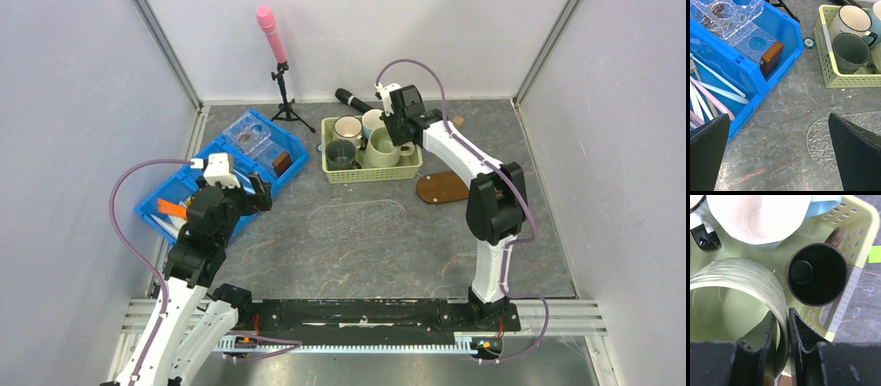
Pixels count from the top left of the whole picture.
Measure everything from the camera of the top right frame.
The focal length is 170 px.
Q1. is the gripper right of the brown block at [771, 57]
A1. yes

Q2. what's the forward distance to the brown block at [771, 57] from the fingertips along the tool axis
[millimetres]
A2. 206

